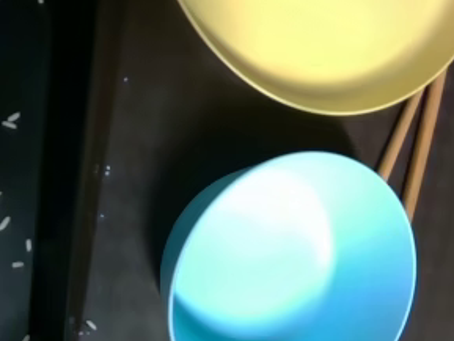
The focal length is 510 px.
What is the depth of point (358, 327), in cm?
25.5
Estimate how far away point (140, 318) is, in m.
0.244
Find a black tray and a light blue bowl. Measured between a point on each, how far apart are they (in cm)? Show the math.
Black tray: pixel (8, 46), depth ≈ 20.3 cm
Light blue bowl: pixel (288, 266), depth ≈ 26.1 cm
Difference across the image ≈ 15.6 cm
Depth difference = 26.1 - 20.3 = 5.8 cm
Straight-line distance = √(difference across the image² + depth difference²) = √(15.6² + 5.8²) = 16.6 cm
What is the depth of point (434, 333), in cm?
30.9
